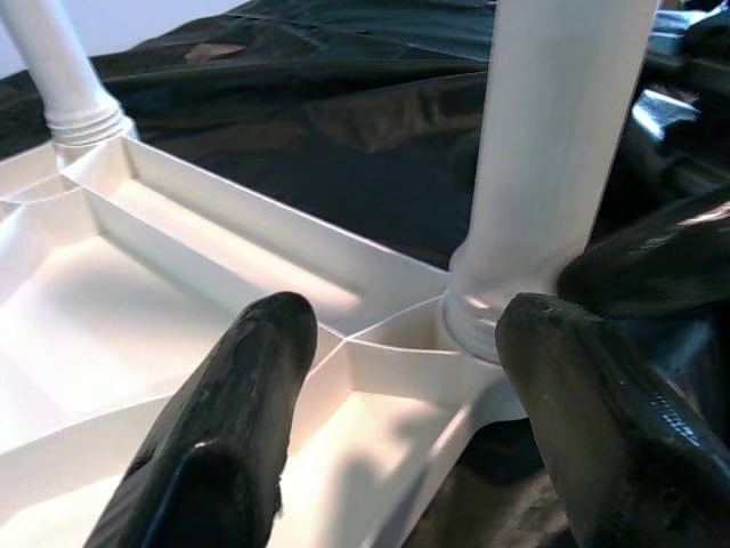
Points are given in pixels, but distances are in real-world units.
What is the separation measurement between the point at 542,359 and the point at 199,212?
243 millimetres

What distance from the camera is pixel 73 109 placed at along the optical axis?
300mm

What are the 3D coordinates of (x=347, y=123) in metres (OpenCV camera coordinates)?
(-0.014, -0.110, 0.342)

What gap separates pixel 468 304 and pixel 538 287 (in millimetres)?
25

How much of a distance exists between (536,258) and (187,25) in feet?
1.74

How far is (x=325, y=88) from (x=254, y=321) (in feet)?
1.10

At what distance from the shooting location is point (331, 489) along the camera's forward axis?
0.15m

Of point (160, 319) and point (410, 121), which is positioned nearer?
point (160, 319)

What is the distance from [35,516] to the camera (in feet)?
0.50

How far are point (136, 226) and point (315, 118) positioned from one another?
16.0 cm

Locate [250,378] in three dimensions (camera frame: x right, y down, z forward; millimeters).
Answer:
(-17, 15, 69)

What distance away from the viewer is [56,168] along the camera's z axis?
0.967ft

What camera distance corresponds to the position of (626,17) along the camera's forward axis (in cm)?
9.3

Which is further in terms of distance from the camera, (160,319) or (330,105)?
(330,105)

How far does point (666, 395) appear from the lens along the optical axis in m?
0.06

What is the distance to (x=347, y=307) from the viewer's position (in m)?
0.21

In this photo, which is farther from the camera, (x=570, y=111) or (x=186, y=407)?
(x=570, y=111)

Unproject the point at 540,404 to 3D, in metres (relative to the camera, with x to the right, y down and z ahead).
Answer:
(0.032, 0.024, 0.085)

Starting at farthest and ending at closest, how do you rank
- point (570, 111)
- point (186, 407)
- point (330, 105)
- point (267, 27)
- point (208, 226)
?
point (267, 27)
point (330, 105)
point (208, 226)
point (570, 111)
point (186, 407)

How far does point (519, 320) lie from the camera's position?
3.68 inches

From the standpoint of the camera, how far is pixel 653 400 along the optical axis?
6.1 centimetres

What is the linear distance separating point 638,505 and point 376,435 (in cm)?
10.7

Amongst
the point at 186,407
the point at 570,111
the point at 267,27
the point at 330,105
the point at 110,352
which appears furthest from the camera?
the point at 267,27
